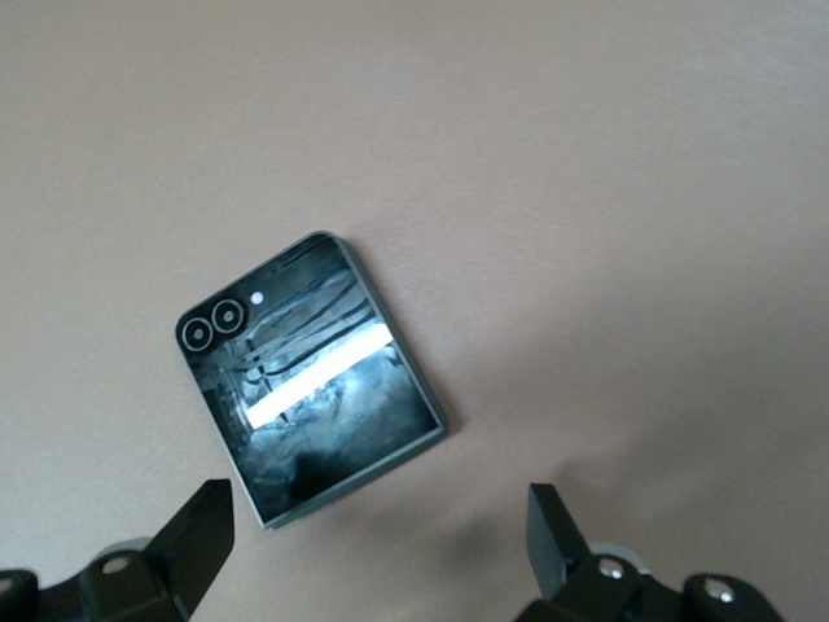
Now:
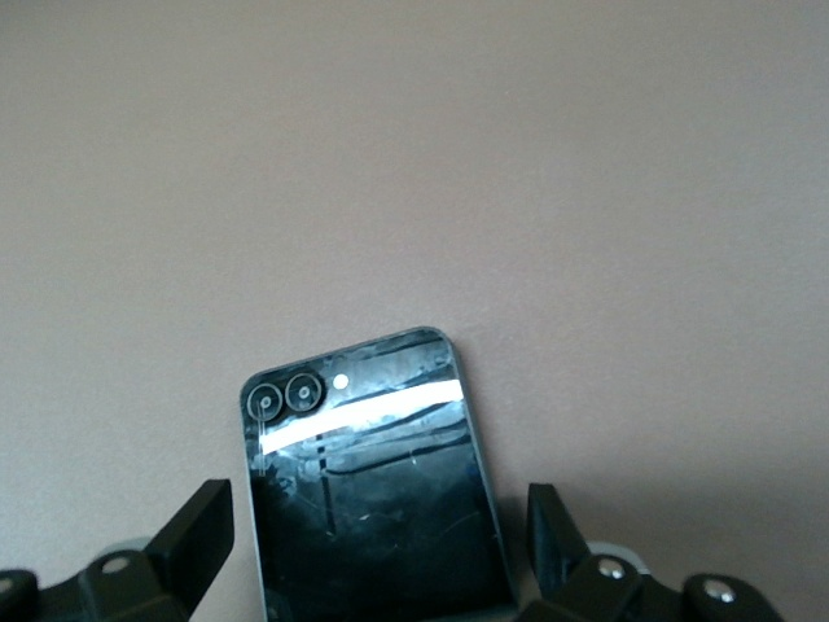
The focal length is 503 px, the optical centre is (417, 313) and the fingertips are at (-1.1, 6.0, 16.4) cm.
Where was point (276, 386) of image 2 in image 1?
[203, 318]
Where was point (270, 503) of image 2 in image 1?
[226, 413]
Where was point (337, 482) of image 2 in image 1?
[277, 380]
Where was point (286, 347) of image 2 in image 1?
[204, 285]
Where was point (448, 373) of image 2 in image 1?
[344, 265]
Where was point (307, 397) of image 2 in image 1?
[232, 319]
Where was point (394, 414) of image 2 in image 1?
[308, 312]
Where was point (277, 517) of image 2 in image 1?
[236, 422]
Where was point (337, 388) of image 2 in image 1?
[255, 304]
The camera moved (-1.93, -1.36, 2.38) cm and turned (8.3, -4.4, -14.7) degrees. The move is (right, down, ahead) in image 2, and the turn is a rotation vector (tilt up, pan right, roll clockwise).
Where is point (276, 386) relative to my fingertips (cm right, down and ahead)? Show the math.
Same point in image 1: (203, 318)
Lens distortion: small
Corrected for the turn = (203, 318) rotated by (-8.3, 4.4, 14.7) degrees = (243, 341)
Shift in y = 341 - 386 = -45 px
Pixels from centre = 341 - 313 = 28 px
Depth = (focal length * move down - pixels from centre * move ahead) / shift = (503 * (-1.36) - 28 * 2.38) / (-45) = (-684.08 - 66.64) / (-45) = -750.72 / (-45) = 16.7 cm
Right of the camera = (x - centre x) * depth / focal length = (276 - 417) * 16.7 / 503 = -4.7 cm
Down from the camera = (y - centre y) * depth / focal length = (386 - 313) * 16.7 / 503 = 2.4 cm
From the fingertips = (right, down, depth) - fingertips = (-4.7, 2.4, 16.7) - (-1.1, 6.0, 16.4) = (-3.6, -3.6, 0.3) cm
Between the fingers? no
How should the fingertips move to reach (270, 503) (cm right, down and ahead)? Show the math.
Same point in image 1: (226, 413)
Lens distortion: small
Corrected for the turn = (226, 413) rotated by (-8.3, 4.4, 14.7) degrees = (235, 439)
Shift in y = 439 - 503 = -64 px
Pixels from centre = 439 - 313 = 126 px
Depth = (focal length * move down - pixels from centre * move ahead) / shift = (503 * (-1.36) - 126 * 2.38) / (-64) = (-684.08 - 299.88) / (-64) = -983.96 / (-64) = 15.4 cm
Right of the camera = (x - centre x) * depth / focal length = (270 - 417) * 15.4 / 503 = -4.5 cm
Down from the camera = (y - centre y) * depth / focal length = (503 - 313) * 15.4 / 503 = 5.8 cm
From the fingertips = (right, down, depth) - fingertips = (-4.5, 5.8, 15.4) - (-1.1, 6.0, 16.4) = (-3.4, -0.2, -1.0) cm
Between the fingers? maybe
